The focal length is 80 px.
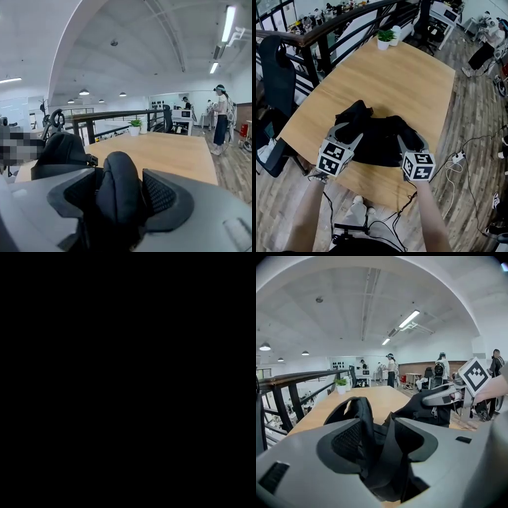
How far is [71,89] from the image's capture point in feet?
15.286

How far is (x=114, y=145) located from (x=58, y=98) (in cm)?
646.8

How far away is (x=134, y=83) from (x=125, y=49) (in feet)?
11.182

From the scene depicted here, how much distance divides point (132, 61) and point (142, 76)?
2.277m

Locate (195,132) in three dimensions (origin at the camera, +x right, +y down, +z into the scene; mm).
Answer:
(3169, 303, 3299)

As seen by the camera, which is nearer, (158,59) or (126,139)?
(126,139)

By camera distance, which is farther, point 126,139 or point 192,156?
point 126,139

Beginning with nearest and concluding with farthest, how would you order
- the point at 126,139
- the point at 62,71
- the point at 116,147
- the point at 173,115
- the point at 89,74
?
the point at 116,147, the point at 126,139, the point at 173,115, the point at 62,71, the point at 89,74

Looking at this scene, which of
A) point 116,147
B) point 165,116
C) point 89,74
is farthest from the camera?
point 89,74

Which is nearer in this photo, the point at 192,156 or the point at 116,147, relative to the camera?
the point at 192,156

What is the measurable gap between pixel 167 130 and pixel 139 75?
4.985 meters

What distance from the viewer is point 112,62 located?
3584 mm

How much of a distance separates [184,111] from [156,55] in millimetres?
3067

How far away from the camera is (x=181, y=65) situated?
361.2 centimetres

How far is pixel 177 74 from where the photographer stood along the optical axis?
4.652 meters

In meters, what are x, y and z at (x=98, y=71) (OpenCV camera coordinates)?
(-1.544, -3.189, 4.235)

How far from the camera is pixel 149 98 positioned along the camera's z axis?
6.325 m

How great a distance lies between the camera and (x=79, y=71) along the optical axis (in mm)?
3678

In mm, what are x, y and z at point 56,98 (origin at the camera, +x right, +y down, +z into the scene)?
(-4790, -1974, 4577)

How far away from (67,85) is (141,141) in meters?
6.030

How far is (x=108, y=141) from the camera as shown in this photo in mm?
755

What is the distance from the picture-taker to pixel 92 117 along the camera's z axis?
818 millimetres

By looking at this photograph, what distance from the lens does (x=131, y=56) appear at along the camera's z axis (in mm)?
3260
